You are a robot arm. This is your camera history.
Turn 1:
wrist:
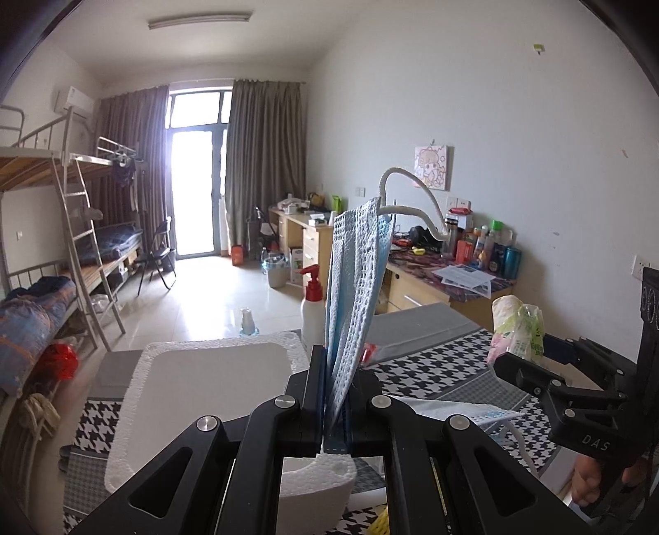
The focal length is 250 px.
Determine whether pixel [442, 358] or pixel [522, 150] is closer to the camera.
pixel [442, 358]
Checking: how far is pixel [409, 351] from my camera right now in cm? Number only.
49.7
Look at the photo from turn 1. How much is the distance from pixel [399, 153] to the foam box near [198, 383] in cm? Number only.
190.4
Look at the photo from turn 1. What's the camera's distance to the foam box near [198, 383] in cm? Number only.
21.2
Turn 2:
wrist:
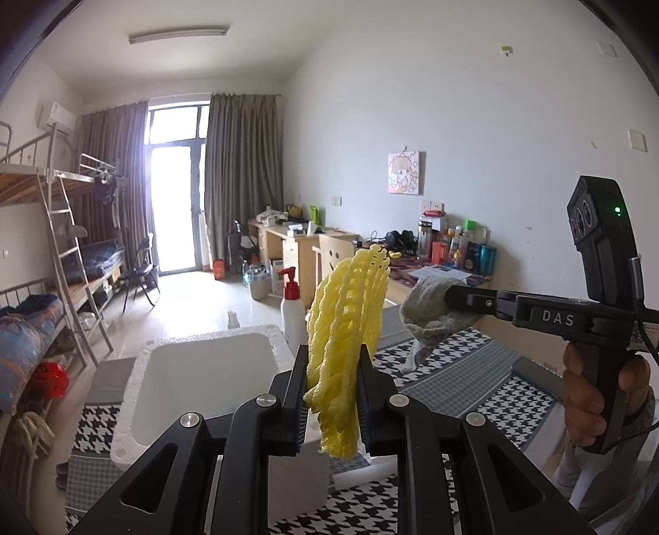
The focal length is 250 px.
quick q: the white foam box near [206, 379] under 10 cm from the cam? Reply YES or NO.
NO
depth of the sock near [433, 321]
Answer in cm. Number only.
17.9
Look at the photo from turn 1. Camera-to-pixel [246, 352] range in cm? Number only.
23.7
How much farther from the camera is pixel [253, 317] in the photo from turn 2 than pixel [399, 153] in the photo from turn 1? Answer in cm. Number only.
60.4
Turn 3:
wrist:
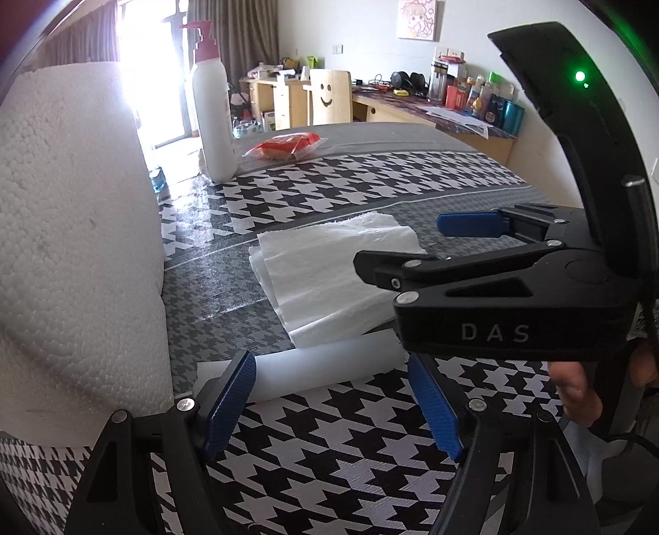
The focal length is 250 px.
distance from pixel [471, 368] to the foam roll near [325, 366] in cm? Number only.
8.4
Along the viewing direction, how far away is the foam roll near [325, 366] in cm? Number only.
12.1
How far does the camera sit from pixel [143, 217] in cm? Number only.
12.2
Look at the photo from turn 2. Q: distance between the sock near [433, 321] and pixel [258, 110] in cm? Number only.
401.9
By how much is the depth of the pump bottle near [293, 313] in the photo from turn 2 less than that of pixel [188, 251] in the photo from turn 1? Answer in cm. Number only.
292.4
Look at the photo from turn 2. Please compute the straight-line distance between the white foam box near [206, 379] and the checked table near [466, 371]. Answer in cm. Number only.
46.1
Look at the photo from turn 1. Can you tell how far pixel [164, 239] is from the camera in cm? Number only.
263.6
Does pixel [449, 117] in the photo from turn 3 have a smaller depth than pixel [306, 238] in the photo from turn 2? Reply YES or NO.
YES
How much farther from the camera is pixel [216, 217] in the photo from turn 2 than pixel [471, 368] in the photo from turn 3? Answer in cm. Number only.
308.8
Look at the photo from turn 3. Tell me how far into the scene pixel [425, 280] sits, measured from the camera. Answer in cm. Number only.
8.8
